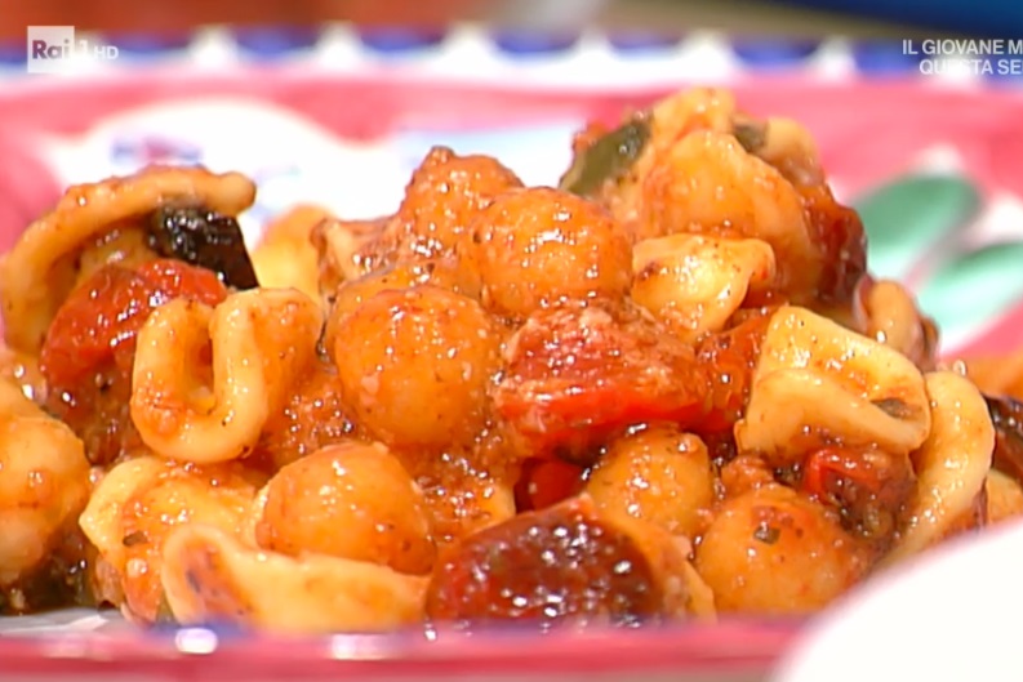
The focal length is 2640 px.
How long is the tomato piece at (547, 574) physically?
2.1 centimetres.

length the pasta piece at (280, 588) please
2.5 centimetres.

Where along the depth axis is the tomato piece at (547, 574), counting from the camera?
25.2 centimetres.

